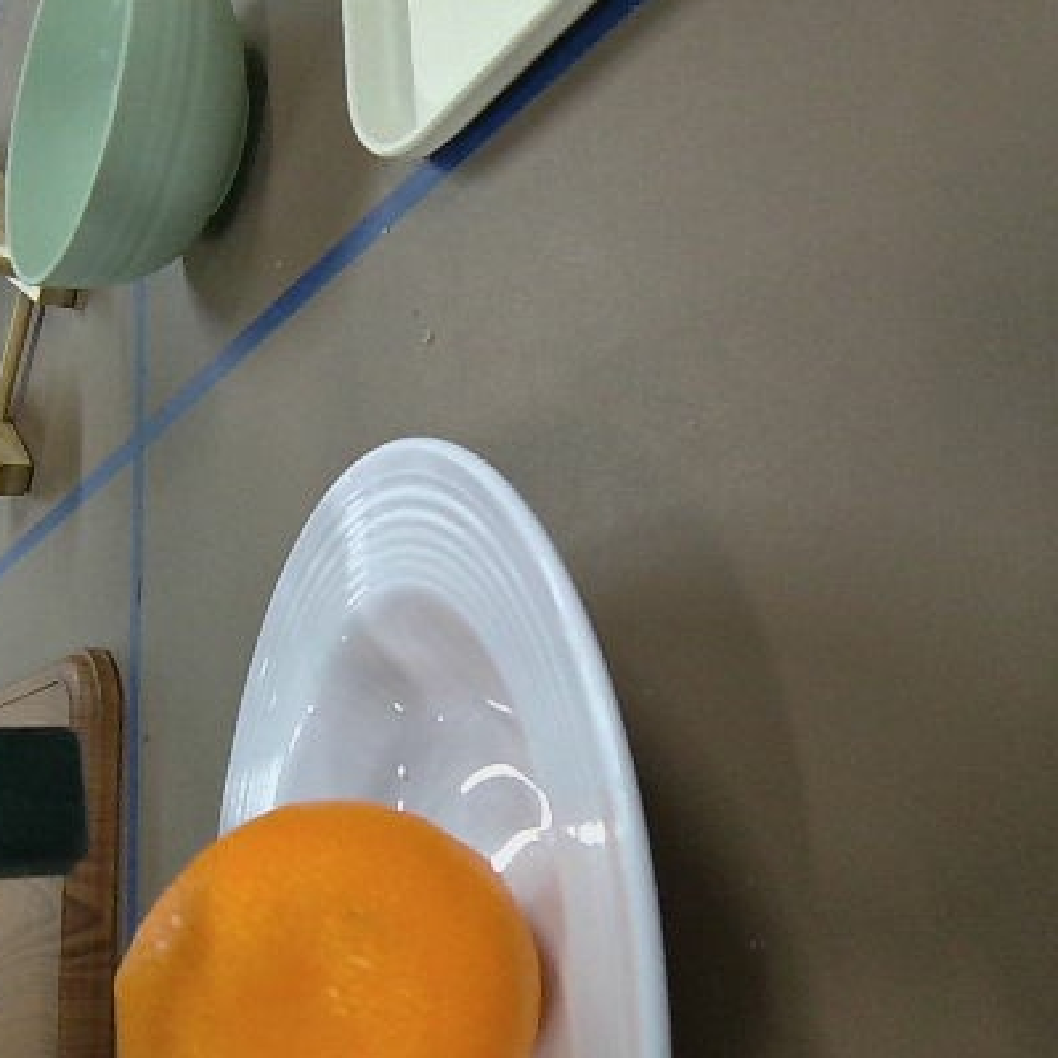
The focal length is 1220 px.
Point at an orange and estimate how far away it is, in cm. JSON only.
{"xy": [330, 985], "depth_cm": 19.8}
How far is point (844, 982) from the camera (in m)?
0.197
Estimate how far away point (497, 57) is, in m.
0.282
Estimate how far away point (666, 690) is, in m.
0.238
